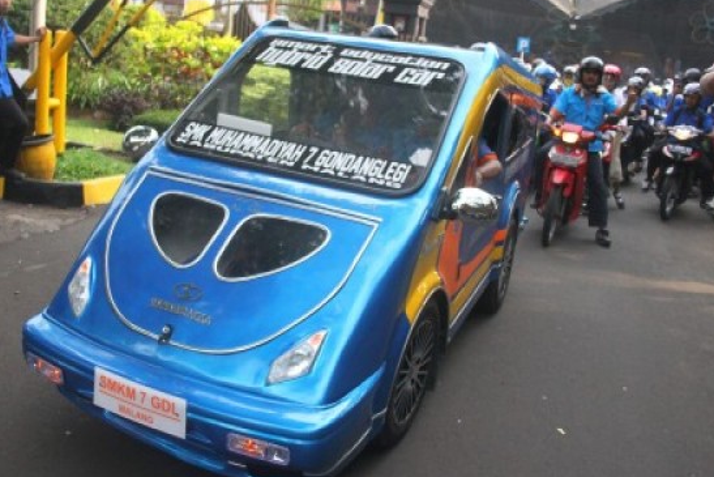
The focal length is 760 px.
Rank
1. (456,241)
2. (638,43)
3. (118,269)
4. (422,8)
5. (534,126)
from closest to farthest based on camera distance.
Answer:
(118,269) → (456,241) → (534,126) → (422,8) → (638,43)

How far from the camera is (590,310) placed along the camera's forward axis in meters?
5.94

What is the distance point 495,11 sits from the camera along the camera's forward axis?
102 feet

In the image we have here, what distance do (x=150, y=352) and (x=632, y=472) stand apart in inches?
87.9

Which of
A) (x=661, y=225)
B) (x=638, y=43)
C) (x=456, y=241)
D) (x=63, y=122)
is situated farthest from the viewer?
(x=638, y=43)

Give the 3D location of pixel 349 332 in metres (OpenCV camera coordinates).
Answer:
(-0.03, 0.35, 2.86)

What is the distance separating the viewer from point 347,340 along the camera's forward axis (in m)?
2.84

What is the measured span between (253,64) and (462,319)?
186cm

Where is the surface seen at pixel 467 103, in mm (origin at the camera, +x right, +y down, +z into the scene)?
(547, -663, 3765)

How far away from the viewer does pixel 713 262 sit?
315 inches

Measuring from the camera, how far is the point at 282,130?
3.85 metres

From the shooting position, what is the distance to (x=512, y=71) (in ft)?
15.5

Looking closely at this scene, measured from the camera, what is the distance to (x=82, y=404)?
300cm

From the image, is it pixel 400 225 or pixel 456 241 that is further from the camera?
pixel 456 241

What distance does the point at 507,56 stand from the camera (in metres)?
4.53

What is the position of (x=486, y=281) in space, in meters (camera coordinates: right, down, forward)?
(0.85, 0.28, 5.05)

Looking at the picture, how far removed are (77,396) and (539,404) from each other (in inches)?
95.1

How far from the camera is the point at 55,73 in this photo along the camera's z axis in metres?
7.87

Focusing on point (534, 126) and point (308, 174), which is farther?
point (534, 126)

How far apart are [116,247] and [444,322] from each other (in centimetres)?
161

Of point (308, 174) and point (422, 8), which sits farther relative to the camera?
point (422, 8)

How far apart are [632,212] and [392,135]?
757cm

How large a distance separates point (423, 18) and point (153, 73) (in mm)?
5966
